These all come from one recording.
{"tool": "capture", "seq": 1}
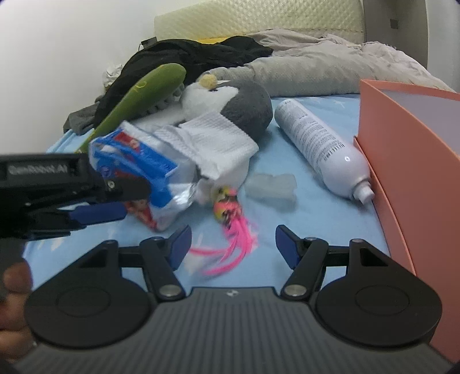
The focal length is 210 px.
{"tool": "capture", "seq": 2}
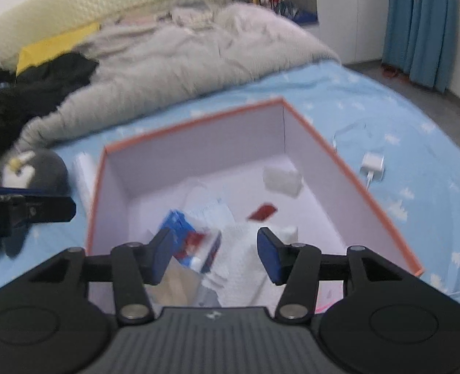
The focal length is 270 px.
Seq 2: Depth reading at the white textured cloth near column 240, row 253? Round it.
Roughly 24 centimeters.
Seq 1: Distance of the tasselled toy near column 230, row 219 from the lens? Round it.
Around 22 centimeters.
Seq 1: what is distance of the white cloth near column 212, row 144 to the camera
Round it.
25 centimeters or so.
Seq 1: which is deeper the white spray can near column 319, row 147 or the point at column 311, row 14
The point at column 311, row 14 lies farther out.
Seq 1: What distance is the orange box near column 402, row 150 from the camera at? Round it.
14 centimeters, roughly.
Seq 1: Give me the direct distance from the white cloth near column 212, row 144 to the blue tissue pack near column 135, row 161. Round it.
Somewhere around 9 centimeters.
